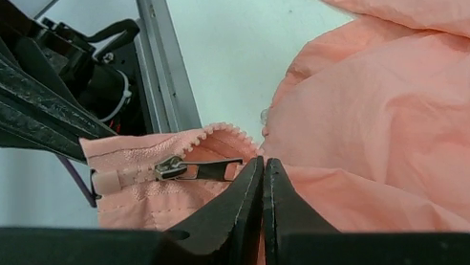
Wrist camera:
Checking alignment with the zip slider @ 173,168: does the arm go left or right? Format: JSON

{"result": "left"}

